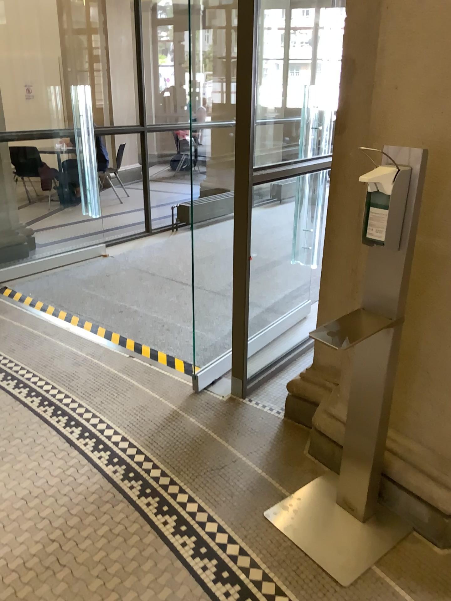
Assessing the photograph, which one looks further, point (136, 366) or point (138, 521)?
point (136, 366)

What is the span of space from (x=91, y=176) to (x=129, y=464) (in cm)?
317

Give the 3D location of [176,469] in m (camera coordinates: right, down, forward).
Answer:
(-0.22, 0.73, 2.14)

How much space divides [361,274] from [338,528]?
37.2 inches

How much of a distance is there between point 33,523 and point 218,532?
0.69m

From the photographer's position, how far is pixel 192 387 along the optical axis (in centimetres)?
272

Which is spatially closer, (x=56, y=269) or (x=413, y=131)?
(x=413, y=131)

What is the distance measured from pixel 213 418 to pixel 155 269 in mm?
2228

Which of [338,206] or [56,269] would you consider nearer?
[338,206]

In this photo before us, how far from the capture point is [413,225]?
1.52 m

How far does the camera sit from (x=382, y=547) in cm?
177

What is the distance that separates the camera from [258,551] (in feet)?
5.74

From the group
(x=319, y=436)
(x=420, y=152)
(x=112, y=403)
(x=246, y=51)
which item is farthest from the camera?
(x=112, y=403)

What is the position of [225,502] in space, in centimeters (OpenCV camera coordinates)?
(0, 80, 197)

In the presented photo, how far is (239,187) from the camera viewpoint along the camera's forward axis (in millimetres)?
2238

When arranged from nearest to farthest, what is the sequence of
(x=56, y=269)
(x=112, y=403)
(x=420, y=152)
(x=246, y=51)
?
1. (x=420, y=152)
2. (x=246, y=51)
3. (x=112, y=403)
4. (x=56, y=269)

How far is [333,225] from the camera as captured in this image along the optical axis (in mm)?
2121

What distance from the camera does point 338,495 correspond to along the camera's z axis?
197 centimetres

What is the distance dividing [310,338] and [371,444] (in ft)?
5.20

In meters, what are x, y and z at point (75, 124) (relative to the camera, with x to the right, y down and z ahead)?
(-1.35, -1.55, 4.45)

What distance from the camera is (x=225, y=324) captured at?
3439mm

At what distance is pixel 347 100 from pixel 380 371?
1.04 m

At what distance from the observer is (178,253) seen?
4.86 metres
